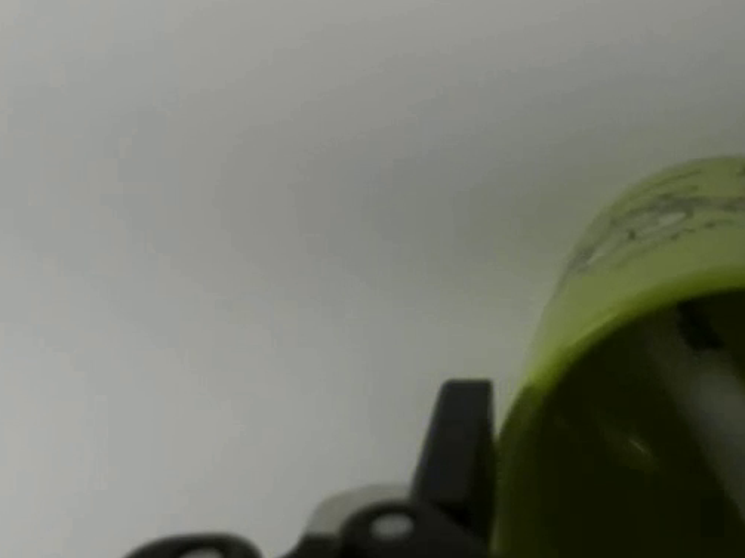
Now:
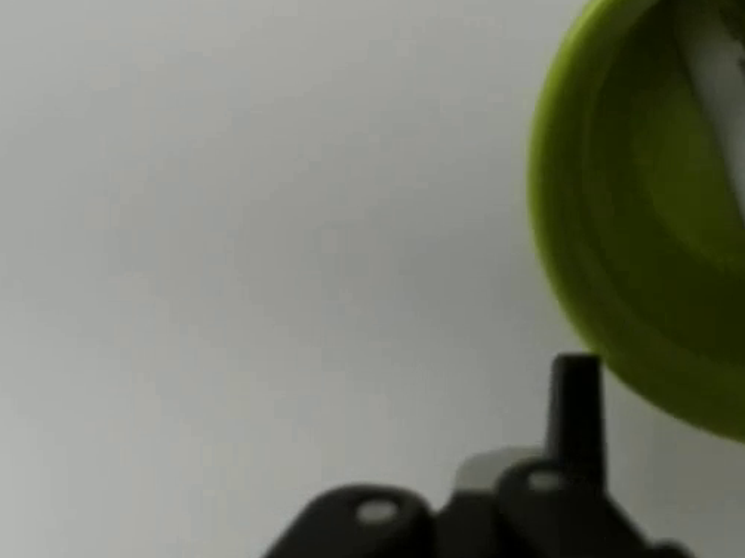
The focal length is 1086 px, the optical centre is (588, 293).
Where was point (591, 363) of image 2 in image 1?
on the gripper
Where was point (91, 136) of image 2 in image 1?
out of view
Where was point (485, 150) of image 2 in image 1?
[379, 343]
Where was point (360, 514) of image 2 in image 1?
on the gripper
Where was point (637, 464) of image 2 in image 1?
out of view
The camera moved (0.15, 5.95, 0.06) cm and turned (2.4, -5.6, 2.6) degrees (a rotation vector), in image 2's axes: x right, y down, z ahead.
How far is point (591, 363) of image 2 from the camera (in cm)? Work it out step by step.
Same point in image 1: it moves with the camera, so can't triangulate
Depth by eye ~ 15.9 cm
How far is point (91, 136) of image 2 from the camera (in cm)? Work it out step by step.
Same point in image 1: out of view, so can't triangulate
Depth by eye ~ 27.9 cm
